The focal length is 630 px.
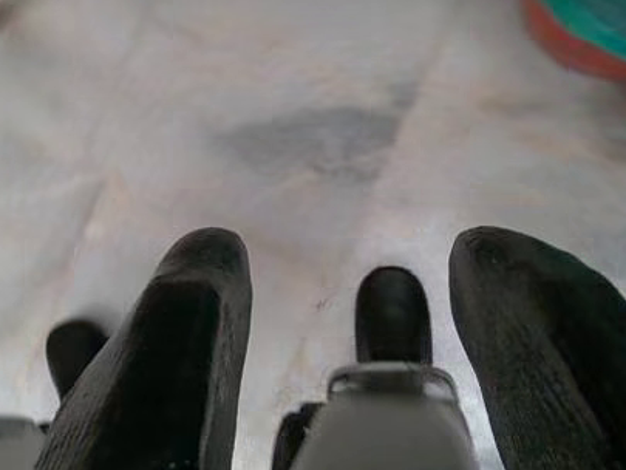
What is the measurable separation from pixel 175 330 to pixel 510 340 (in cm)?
4.3

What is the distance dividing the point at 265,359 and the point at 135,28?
0.409m

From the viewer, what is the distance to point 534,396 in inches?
2.96

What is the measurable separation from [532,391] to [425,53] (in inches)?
25.23

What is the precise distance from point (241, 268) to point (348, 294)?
0.567m

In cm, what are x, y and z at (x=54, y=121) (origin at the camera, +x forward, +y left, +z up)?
(70.6, 30.2, 13.2)

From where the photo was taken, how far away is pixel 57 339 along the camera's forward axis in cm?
64.5

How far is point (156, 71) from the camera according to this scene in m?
0.700

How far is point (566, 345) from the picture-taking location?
6.8 centimetres

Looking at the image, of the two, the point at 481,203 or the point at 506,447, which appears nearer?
the point at 506,447

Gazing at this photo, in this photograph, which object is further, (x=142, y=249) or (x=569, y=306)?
(x=142, y=249)

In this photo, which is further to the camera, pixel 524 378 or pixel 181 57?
pixel 181 57

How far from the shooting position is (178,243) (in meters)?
0.094

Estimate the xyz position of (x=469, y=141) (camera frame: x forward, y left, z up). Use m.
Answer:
(0.657, -0.162, 0.097)

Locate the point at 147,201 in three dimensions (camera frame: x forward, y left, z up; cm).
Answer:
(68.2, 18.4, 3.6)

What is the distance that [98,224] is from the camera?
2.243 feet

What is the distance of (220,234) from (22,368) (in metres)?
0.671

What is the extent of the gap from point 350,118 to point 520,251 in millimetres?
598

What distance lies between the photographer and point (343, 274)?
65.3cm

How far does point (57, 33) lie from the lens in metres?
0.726

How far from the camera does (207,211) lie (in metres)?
0.674
